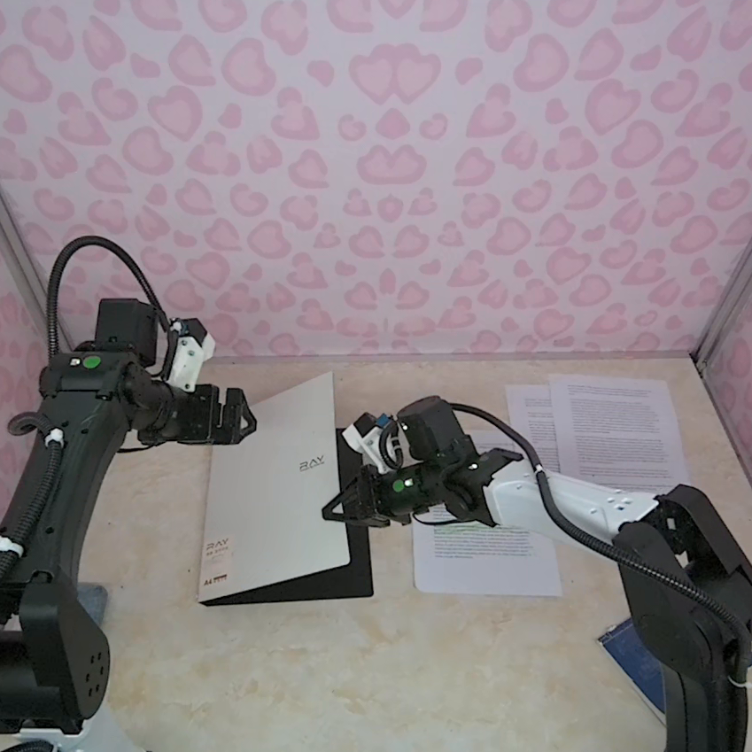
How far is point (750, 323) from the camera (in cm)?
114.6
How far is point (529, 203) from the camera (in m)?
1.03
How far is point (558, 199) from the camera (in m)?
1.02
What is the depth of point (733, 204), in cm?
103.1
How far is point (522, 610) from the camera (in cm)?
92.3
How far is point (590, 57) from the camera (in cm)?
87.3
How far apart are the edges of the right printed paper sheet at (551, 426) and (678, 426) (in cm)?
21.7
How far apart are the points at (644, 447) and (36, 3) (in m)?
1.08
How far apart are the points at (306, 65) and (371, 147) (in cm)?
14.3
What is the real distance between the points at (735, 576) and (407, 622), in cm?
46.9
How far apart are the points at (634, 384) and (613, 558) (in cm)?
78.0
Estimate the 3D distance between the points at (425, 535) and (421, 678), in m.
0.21
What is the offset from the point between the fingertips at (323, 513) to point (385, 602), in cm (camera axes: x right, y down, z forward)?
8.5, 13.3, 4.8
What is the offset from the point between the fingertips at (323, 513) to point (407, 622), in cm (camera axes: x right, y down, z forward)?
11.5, 15.6, 3.5
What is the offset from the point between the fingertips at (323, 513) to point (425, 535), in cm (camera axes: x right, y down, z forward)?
14.9, 5.1, 11.9
